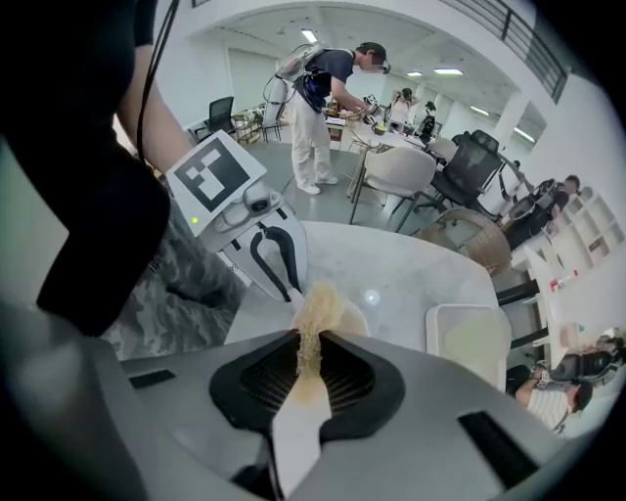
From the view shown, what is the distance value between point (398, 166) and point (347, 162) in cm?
135.6

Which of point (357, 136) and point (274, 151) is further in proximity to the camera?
point (274, 151)

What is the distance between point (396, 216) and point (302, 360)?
4.961ft

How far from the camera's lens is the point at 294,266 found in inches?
6.70

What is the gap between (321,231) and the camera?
326 millimetres

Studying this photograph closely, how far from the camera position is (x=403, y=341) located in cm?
21.4

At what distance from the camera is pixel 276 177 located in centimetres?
154.2

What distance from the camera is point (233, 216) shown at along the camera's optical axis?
13.9 centimetres

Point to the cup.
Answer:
(352, 318)

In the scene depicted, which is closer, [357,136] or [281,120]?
[357,136]

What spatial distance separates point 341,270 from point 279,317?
14.2cm

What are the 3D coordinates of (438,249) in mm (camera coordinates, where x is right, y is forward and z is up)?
(328, 318, 16)

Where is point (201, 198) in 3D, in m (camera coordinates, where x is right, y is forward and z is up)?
(-0.105, 0.114, 0.054)

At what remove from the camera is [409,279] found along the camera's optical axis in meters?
0.274

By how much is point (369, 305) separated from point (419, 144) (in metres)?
2.526

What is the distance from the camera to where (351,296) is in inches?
10.04

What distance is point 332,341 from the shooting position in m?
0.086

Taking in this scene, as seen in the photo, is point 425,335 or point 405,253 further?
point 405,253
